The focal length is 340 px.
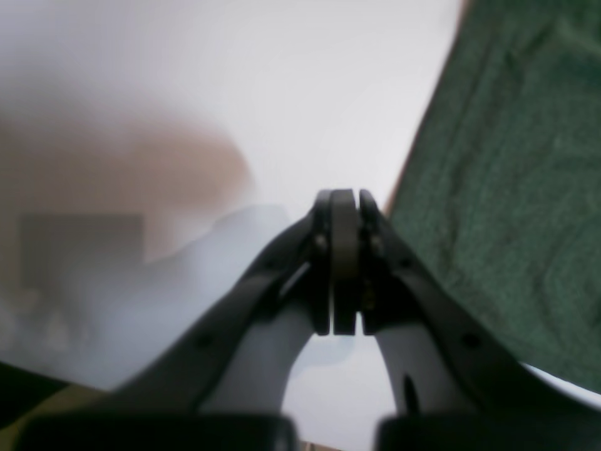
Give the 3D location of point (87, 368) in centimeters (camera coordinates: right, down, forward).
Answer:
(-11.6, 7.8, 20.0)

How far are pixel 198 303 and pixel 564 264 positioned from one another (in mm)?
218

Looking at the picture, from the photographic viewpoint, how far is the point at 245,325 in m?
0.069

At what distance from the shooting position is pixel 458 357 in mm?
57

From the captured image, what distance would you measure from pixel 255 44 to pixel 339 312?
0.488 feet

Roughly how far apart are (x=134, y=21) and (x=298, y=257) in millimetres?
162

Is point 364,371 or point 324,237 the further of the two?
point 364,371

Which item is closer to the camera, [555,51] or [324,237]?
[324,237]

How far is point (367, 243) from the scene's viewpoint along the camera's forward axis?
0.096m

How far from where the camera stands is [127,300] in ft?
0.644

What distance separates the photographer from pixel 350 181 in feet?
0.620

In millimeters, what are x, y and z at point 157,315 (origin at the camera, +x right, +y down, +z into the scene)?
(-77, 49, 197)

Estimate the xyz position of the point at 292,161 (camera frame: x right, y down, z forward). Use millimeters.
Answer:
(-4, -35, 189)

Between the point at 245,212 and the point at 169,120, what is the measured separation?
0.198 ft

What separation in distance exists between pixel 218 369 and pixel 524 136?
0.677 feet

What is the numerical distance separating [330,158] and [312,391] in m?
0.138

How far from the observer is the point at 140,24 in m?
0.179

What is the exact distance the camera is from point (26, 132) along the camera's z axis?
0.185 m

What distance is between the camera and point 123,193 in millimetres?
190

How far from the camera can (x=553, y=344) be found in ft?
0.643
